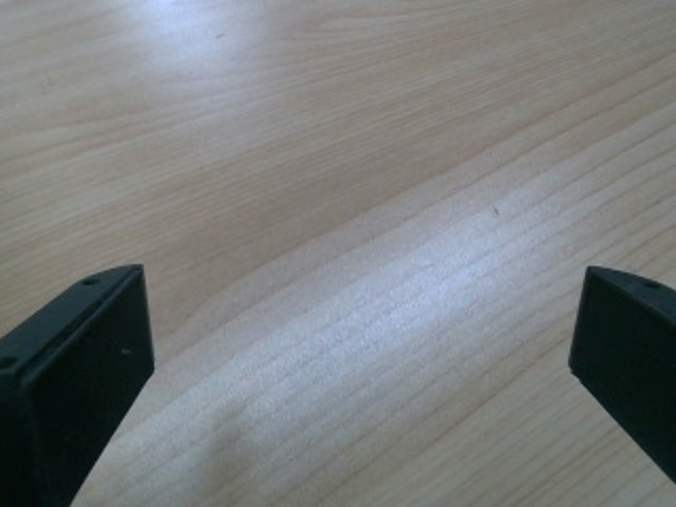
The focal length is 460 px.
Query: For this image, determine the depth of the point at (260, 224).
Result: ~16.6 centimeters
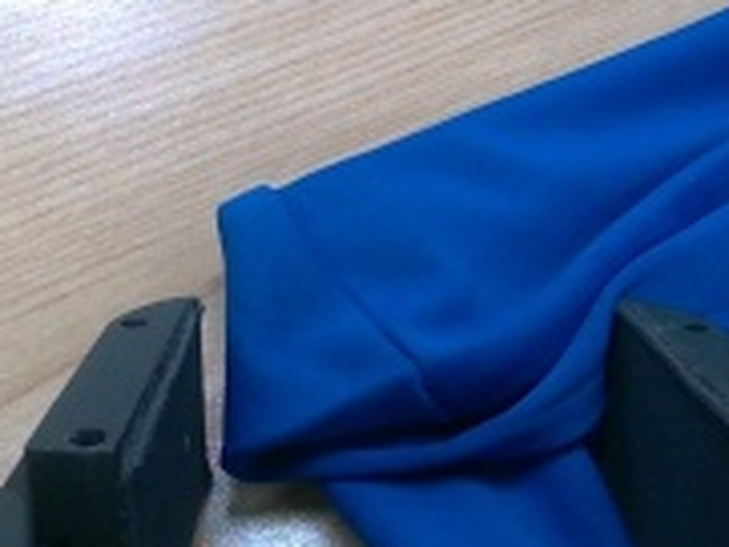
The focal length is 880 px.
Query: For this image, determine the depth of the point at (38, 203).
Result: ~13.0 centimeters
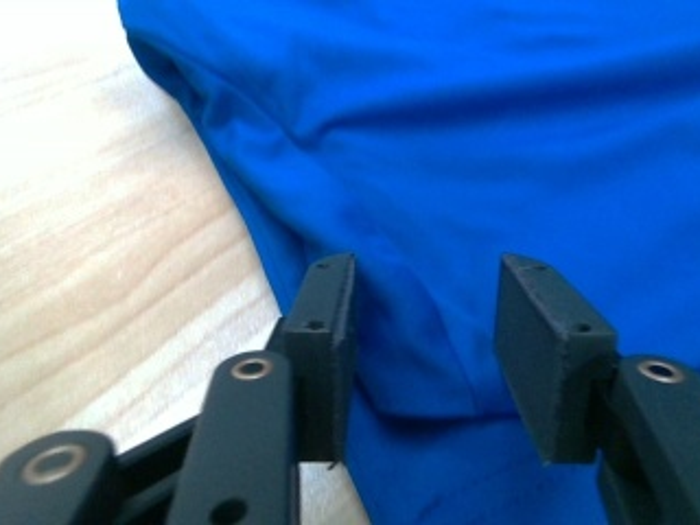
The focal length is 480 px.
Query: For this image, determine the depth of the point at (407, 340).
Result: ~9.7 centimeters
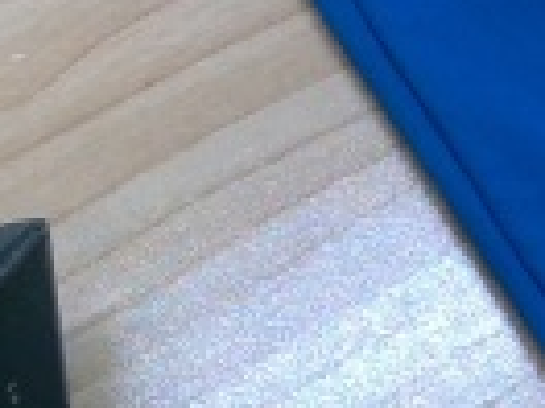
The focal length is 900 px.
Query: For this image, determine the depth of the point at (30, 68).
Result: ~12.7 centimeters
